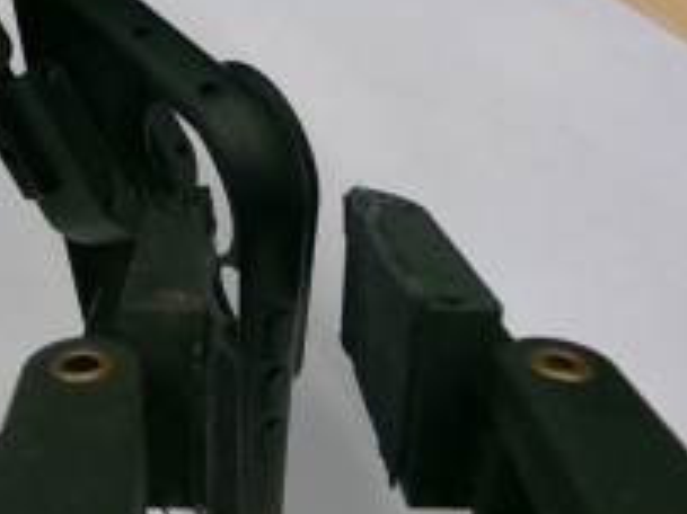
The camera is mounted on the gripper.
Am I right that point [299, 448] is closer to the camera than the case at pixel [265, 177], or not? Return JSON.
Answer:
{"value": false}
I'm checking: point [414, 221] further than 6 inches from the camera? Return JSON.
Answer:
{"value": false}
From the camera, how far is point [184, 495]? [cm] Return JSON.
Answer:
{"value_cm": 7.9}
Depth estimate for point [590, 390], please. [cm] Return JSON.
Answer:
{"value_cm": 7.4}
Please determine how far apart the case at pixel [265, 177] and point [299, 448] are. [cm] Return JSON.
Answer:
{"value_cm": 17.9}
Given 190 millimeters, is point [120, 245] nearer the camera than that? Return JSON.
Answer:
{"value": true}
